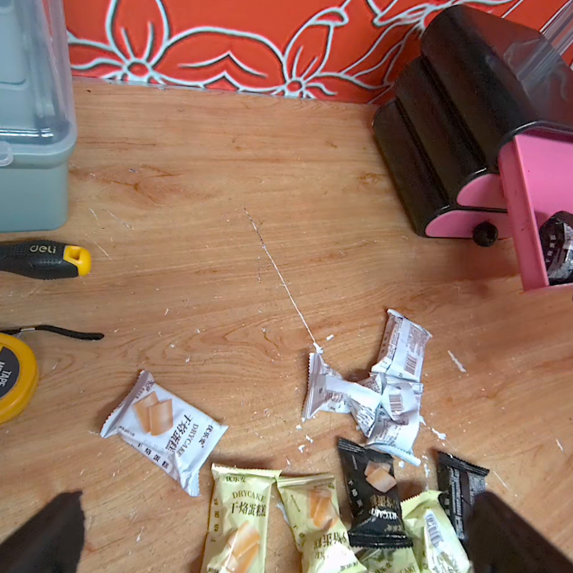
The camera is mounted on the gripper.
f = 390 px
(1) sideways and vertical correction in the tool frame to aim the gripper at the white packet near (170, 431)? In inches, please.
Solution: Aligning the claw with the white packet near (170, 431) in the tool frame takes 3.0 in left and 5.3 in down.
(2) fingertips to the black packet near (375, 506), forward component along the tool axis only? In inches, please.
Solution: Depth-wise, along the approach, the black packet near (375, 506) lies in front of the fingers by 5.5 in.
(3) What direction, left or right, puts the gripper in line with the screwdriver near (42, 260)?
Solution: Relative to my fingers, the screwdriver near (42, 260) is on my left.
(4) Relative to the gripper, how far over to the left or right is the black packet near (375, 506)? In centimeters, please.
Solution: To line the gripper up with the black packet near (375, 506), it needs to move 8.3 cm right.
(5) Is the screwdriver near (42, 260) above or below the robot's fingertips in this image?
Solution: In the image, the screwdriver near (42, 260) is above the robot's fingertips.
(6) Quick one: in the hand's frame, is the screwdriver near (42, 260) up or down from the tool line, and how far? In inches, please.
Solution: For the arm to point straight at the screwdriver near (42, 260), its up/down shift in gripper coordinates is 1.4 in down.
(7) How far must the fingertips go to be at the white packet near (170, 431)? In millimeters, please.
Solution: The distance separating the white packet near (170, 431) from the fingertips is 219 mm.
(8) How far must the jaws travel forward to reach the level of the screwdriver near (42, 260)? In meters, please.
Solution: Counting only the direction the gripper points, the screwdriver near (42, 260) is ahead of the jaw tips by 0.232 m.
